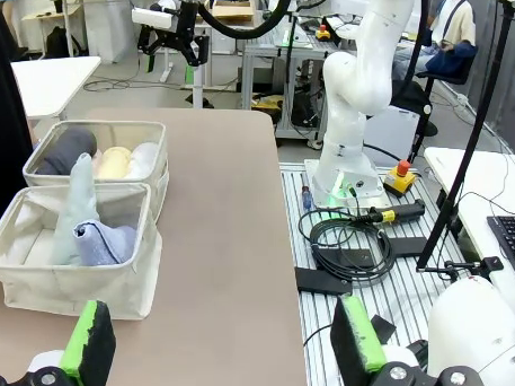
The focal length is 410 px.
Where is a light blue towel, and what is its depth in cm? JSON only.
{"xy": [103, 246], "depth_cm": 58.8}
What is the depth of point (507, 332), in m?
0.345
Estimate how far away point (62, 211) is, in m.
0.711
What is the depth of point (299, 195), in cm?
117.8
